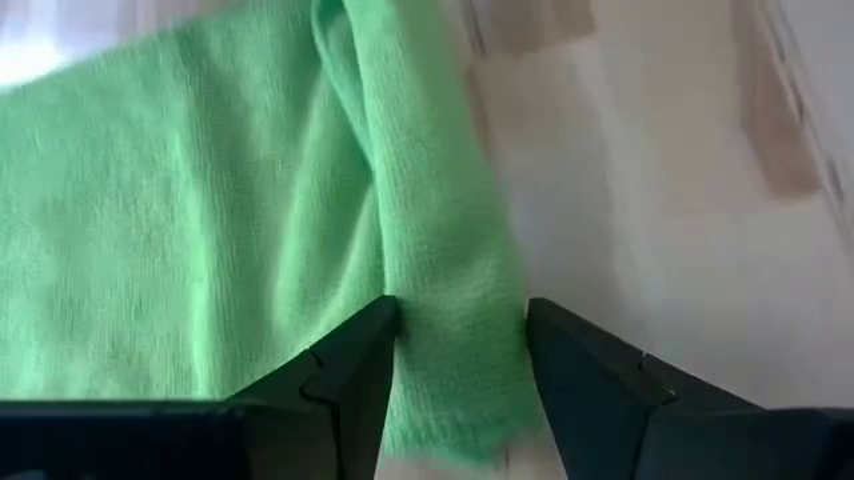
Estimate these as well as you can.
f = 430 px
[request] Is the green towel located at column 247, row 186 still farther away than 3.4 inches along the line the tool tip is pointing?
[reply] No.
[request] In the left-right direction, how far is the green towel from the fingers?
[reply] Left: 2.7 inches.
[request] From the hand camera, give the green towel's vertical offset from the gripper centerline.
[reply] Up: 1.0 inches.
